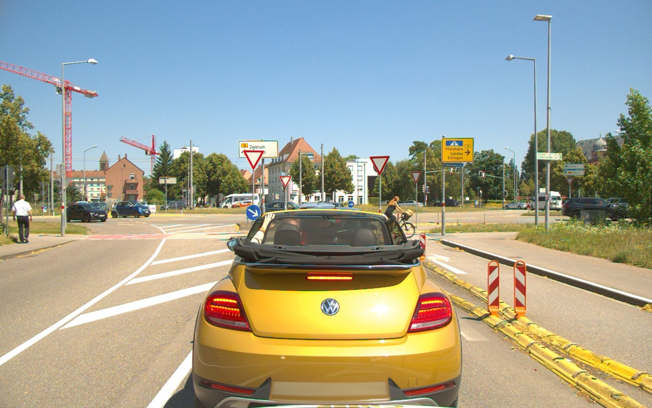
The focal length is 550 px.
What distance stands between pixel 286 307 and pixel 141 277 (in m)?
9.08

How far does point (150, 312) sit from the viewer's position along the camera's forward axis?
7.52 meters

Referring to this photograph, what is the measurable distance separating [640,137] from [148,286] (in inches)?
879

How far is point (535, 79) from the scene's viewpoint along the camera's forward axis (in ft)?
108

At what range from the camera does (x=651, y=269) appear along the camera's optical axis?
37.8ft

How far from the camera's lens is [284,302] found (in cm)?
333

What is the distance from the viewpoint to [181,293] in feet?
30.4

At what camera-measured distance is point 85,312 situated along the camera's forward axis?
790 centimetres

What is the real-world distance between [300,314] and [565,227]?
18.6 metres

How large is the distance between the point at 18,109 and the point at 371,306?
39187 millimetres

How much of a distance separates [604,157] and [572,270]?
15839mm

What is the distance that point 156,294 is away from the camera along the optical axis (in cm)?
922

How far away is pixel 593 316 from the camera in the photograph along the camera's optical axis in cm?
763

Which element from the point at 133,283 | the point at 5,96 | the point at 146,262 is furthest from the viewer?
the point at 5,96

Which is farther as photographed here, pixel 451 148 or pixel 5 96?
pixel 5 96

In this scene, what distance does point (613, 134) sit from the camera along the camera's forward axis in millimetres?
24530

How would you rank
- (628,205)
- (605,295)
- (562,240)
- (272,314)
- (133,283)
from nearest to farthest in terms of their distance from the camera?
(272,314) < (605,295) < (133,283) < (562,240) < (628,205)

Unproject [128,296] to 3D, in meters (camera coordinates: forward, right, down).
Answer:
(9.17, -3.40, 1.53)

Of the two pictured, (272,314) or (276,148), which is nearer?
(272,314)

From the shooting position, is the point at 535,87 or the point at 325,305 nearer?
the point at 325,305

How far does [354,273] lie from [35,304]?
7.22m

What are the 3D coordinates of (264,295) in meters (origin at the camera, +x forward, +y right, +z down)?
(3.34, -0.41, 0.55)

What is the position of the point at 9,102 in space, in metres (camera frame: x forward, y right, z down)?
(35.81, -21.03, -6.08)
